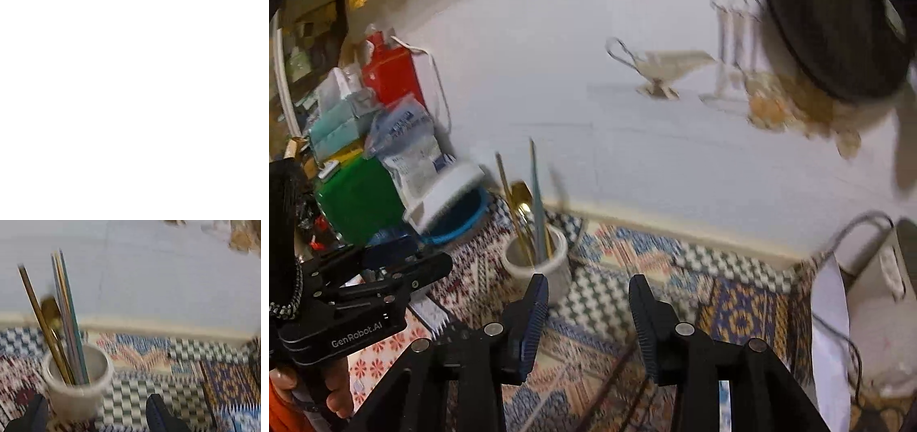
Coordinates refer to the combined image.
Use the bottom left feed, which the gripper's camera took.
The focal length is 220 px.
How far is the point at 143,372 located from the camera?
407 mm

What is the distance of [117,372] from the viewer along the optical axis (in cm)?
39.5

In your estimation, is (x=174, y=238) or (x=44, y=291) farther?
(x=44, y=291)

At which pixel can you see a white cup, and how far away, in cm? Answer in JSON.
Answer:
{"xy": [77, 380], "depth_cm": 29.4}

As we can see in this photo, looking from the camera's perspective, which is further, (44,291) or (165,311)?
(165,311)

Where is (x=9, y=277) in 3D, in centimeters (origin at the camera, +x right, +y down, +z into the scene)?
(-21.2, -9.1, 34.2)

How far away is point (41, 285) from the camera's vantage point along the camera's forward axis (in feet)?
1.197

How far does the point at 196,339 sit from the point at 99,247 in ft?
0.953

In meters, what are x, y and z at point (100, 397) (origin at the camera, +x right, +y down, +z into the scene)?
(-0.039, 0.096, 0.283)

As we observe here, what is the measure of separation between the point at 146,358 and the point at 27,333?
0.238m

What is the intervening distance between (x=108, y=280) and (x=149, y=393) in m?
0.210

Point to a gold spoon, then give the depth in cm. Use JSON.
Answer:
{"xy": [51, 308], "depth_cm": 27.4}

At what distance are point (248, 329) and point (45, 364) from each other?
48.2cm

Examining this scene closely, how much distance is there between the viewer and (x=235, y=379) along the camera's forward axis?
44.7cm

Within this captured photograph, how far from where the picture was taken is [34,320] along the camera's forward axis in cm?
39.9

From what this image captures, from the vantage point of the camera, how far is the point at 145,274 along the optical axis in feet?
1.261

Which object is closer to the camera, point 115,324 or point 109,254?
point 109,254

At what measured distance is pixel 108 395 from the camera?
35.2 cm

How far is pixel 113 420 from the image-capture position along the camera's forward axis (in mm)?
318
